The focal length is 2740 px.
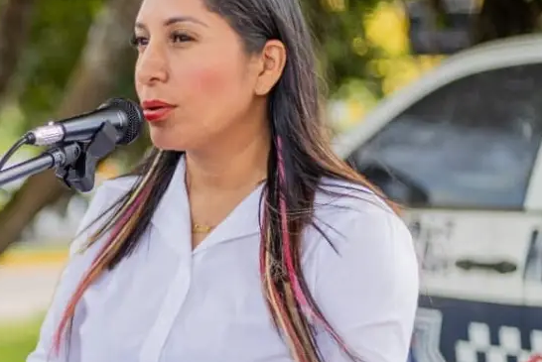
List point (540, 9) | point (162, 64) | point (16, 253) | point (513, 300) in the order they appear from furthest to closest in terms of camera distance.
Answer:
point (16, 253)
point (540, 9)
point (513, 300)
point (162, 64)

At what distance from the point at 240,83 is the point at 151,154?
55 cm

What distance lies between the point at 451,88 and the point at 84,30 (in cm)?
985

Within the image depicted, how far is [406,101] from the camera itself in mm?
9341

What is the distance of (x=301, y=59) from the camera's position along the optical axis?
182 inches

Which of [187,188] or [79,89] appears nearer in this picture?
[187,188]

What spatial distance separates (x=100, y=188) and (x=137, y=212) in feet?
1.09

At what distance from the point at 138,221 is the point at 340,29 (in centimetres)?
1172

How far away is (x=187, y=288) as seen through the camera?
442cm

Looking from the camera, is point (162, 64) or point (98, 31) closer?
point (162, 64)

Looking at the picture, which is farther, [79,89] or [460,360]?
[79,89]

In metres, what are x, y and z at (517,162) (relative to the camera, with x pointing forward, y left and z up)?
(8.68, -0.78, 0.06)

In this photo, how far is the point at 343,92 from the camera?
18402 millimetres

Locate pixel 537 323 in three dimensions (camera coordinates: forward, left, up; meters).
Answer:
(8.09, -0.78, -0.42)

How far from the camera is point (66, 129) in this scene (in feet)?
13.5

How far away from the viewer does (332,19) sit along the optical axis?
52.0 feet

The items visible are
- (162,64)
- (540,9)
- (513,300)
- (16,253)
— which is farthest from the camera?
(16,253)

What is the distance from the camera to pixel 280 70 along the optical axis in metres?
4.56

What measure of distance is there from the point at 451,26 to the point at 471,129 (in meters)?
3.65

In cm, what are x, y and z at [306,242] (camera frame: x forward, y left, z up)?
(431, -6, -10)

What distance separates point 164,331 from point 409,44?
7.98 m

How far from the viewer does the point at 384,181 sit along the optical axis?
9315 mm

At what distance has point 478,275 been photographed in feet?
27.8
